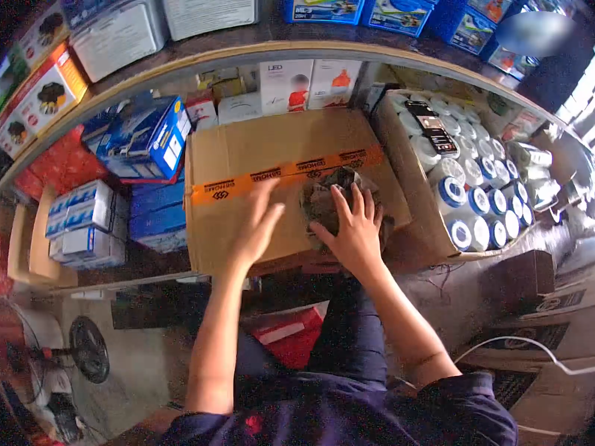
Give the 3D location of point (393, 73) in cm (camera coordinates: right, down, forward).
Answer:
(24.3, -39.7, 46.6)

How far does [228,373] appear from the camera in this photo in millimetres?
291

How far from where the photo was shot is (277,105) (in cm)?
46.8

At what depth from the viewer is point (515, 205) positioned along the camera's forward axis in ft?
1.252

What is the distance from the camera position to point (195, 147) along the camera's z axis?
1.504 ft

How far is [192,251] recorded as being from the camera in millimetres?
375

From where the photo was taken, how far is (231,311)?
305 millimetres

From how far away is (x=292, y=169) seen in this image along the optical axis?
47.0 cm

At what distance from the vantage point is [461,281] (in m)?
1.037

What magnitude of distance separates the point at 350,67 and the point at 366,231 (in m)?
0.355

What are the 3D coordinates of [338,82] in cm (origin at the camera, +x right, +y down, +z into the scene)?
(8.6, -31.6, 43.9)

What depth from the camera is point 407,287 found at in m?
1.026

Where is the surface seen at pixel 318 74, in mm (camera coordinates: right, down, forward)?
(39, -312, 406)
